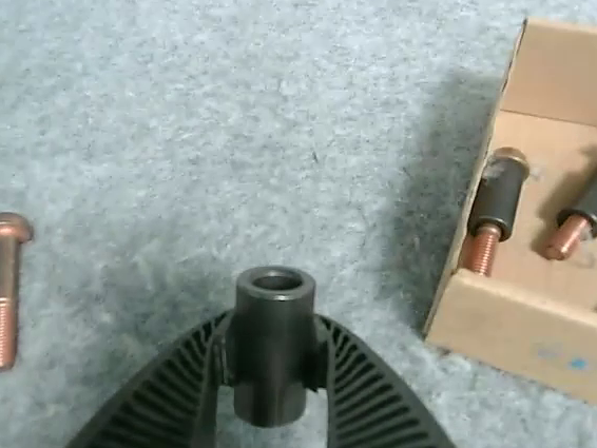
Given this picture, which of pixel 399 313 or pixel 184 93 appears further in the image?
pixel 184 93

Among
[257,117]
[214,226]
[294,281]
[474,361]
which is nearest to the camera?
[294,281]

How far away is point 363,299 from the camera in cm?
19.8

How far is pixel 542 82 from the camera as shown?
0.23m

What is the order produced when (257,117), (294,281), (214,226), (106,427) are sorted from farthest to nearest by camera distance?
(257,117)
(214,226)
(294,281)
(106,427)

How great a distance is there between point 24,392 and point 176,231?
3.52 inches

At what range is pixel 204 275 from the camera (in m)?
0.21

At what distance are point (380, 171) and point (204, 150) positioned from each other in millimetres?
95

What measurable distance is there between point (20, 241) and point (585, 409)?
0.25m

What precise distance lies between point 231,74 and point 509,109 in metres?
0.16

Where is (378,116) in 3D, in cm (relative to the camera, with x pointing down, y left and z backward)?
(-5.9, -4.4, -26.5)

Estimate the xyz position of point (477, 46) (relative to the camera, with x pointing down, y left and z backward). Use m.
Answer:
(-0.108, -0.109, -0.295)

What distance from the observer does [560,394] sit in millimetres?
169

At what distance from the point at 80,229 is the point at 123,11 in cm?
19.5

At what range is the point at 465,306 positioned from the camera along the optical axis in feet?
0.49

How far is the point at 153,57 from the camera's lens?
0.31 m

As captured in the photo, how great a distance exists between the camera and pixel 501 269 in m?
0.20

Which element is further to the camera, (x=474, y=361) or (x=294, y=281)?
(x=474, y=361)

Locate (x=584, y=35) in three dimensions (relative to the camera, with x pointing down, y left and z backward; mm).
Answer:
(-83, -125, -211)

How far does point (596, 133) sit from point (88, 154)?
0.27m

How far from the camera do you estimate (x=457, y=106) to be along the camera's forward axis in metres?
0.27

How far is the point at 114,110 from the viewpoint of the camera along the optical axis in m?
0.28

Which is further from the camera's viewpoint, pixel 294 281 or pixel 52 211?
pixel 52 211
